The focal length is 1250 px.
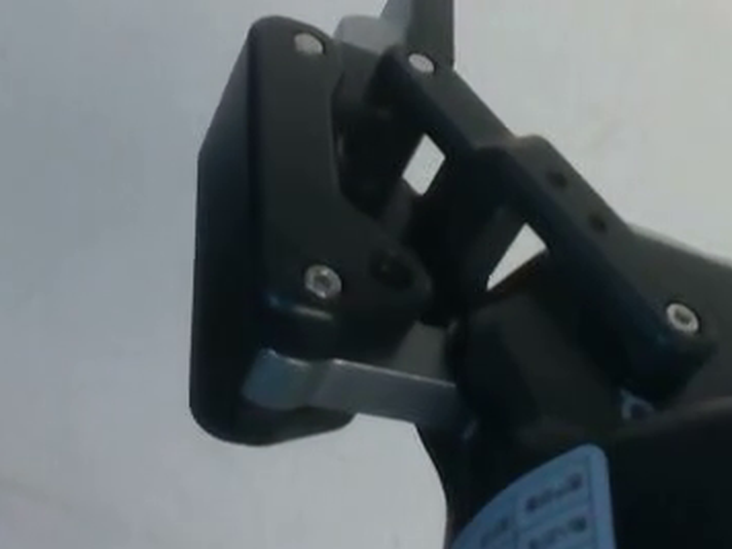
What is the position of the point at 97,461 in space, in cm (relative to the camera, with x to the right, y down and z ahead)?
(-14.1, 9.9, 68.2)

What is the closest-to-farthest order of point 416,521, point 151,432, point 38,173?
point 38,173
point 151,432
point 416,521

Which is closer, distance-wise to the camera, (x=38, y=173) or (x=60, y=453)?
(x=38, y=173)

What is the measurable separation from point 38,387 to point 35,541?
12.0 centimetres

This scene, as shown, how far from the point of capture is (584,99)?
53.4 cm

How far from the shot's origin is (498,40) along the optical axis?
1.695ft

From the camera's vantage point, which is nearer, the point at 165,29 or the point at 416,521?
the point at 165,29

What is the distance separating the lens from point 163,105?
0.542 m

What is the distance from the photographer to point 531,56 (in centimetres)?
52.1

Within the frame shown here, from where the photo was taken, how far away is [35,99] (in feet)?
1.775

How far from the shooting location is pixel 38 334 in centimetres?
62.5

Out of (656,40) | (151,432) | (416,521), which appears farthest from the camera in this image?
(416,521)

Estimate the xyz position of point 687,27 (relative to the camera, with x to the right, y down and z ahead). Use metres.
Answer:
(0.134, -0.103, 0.511)

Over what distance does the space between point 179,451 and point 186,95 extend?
0.723ft

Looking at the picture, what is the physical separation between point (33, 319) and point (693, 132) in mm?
324

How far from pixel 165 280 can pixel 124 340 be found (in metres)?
0.045

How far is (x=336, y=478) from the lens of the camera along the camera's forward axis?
0.690 metres

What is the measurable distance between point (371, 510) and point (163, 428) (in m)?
0.126

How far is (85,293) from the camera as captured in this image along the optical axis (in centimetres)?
60.9

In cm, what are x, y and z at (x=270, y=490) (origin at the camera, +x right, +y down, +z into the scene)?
(-5.2, 11.8, 69.7)

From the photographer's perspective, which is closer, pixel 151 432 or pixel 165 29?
pixel 165 29

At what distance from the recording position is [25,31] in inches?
20.52
